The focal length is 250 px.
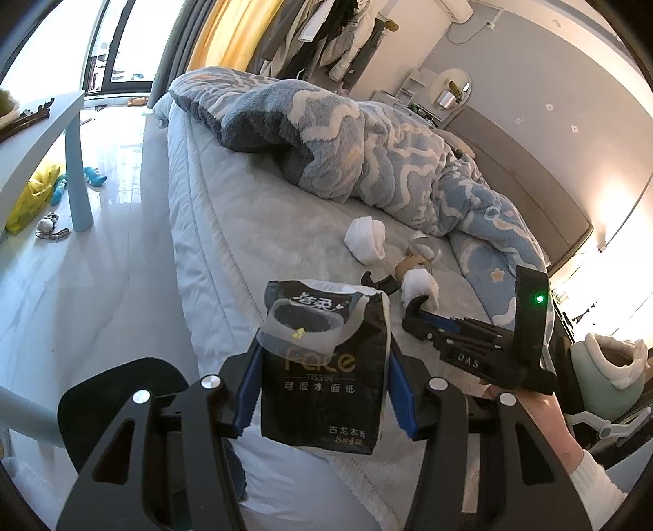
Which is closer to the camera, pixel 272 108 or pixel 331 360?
pixel 331 360

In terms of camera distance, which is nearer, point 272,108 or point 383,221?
point 272,108

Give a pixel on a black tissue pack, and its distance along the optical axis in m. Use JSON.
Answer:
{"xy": [325, 364], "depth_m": 0.096}

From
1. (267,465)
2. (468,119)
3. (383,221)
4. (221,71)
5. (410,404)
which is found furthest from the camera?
(468,119)

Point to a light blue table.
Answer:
(78,163)

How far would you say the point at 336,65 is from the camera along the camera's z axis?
1.505 m

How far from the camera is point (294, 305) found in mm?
107

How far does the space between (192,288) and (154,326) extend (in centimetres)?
35.6

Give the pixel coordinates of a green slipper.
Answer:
[608,368]

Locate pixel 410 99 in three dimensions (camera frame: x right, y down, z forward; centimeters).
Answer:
(88.1, -174.9, 201.3)

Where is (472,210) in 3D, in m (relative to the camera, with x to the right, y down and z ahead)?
(0.338, -0.137, 0.490)

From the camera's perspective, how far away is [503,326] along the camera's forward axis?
0.385 metres

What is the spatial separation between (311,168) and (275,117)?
0.083 m

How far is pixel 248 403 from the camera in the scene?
0.077 m

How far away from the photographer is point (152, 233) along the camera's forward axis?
0.680 m

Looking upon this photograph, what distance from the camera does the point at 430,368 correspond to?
0.773 feet

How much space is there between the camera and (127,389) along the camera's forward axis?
0.219m

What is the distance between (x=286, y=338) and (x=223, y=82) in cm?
79.4

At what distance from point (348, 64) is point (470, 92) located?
3.910ft

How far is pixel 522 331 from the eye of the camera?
6.18 inches
